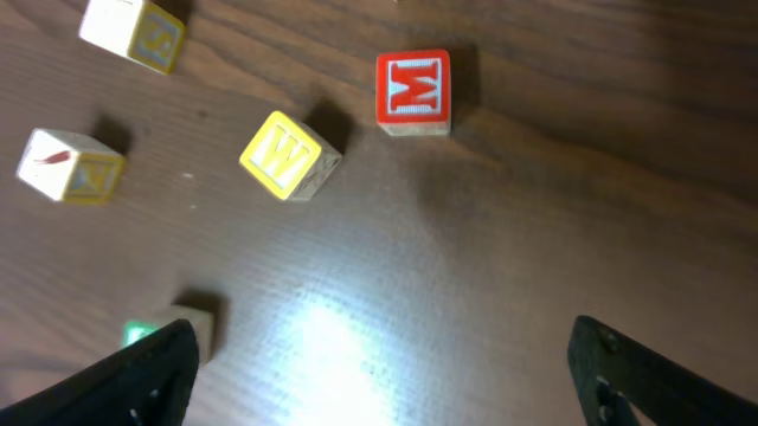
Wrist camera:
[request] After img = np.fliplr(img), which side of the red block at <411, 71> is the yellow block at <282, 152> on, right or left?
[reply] right
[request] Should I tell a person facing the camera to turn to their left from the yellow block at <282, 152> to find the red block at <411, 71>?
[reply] yes
